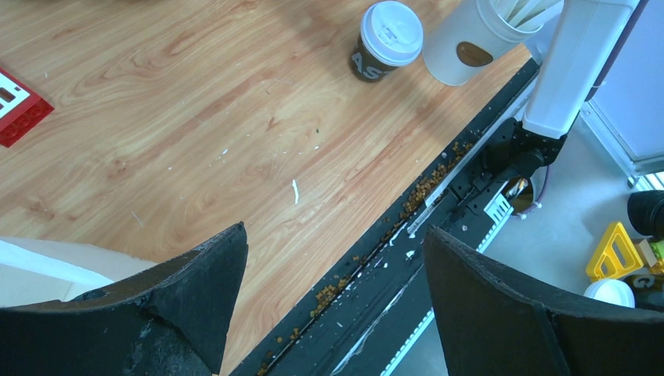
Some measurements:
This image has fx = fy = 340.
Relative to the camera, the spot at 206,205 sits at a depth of 42.9 cm.
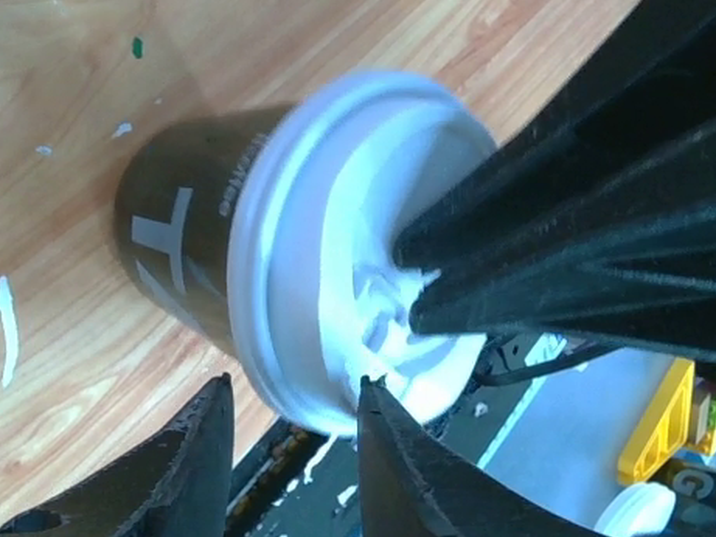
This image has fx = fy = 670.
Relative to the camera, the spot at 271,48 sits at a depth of 24.6 cm.
